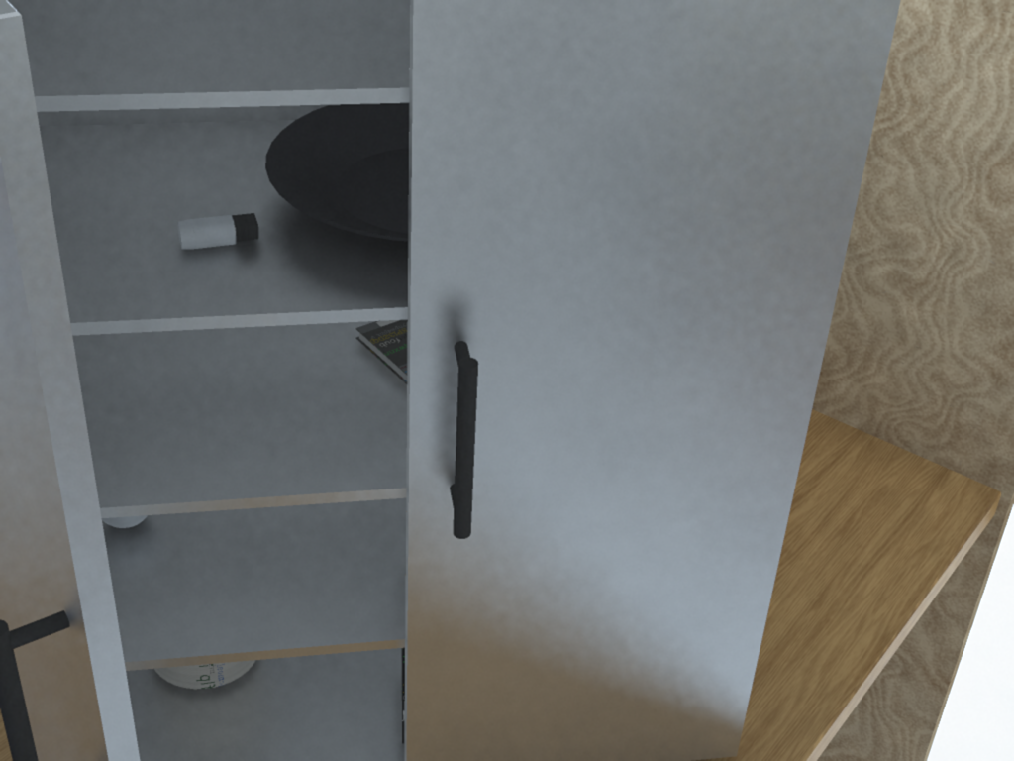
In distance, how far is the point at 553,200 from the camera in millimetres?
768

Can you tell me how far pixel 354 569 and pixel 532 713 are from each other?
0.163 meters

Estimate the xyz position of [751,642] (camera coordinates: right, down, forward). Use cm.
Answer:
(17.1, 18.4, 100.5)

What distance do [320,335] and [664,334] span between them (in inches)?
11.53

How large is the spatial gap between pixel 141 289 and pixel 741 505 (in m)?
0.398

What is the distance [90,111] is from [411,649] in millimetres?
422

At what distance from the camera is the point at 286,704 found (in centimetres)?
109.2

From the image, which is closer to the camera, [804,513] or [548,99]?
[548,99]

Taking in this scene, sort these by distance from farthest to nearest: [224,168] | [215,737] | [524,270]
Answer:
1. [215,737]
2. [224,168]
3. [524,270]

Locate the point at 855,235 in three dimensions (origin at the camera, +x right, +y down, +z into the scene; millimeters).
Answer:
(321, -134, 1320)

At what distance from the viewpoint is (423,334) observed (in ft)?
2.646

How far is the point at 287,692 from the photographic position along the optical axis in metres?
1.102

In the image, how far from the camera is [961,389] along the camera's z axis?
4.353 feet

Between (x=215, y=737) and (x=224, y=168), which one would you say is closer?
(x=224, y=168)

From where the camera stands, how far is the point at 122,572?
1.009m

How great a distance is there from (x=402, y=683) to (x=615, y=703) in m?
0.167

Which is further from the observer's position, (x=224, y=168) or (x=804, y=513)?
(x=804, y=513)

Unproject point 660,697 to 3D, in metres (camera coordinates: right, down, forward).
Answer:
(0.110, 0.226, 1.024)

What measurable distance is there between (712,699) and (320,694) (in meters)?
0.300

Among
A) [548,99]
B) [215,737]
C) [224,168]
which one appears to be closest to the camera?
[548,99]

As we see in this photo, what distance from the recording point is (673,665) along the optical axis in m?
1.006

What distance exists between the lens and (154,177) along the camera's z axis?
3.017 feet

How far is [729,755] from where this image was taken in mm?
1077
